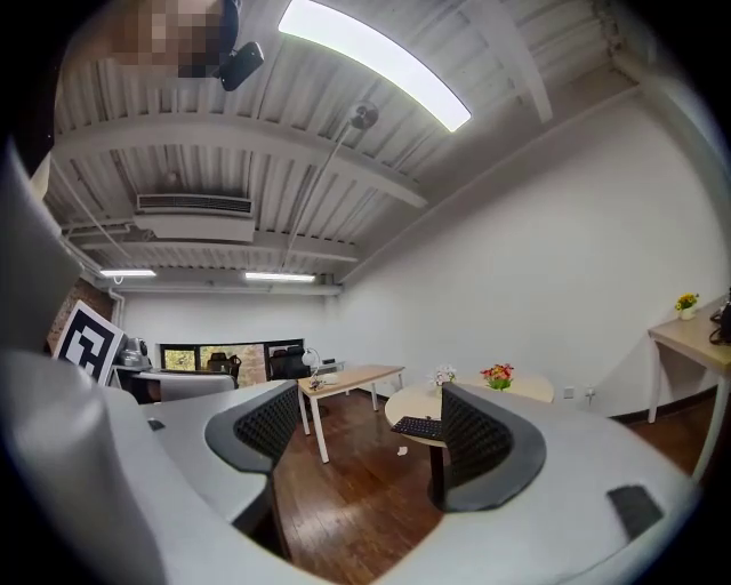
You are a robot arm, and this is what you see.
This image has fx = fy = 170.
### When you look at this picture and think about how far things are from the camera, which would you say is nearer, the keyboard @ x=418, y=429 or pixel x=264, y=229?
keyboard @ x=418, y=429

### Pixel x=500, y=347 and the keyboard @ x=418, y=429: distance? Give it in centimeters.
132.9

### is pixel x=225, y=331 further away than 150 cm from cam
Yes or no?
Yes

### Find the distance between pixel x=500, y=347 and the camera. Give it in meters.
1.400

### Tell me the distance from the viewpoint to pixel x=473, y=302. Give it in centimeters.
167.0

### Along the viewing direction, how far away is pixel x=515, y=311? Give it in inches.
51.5

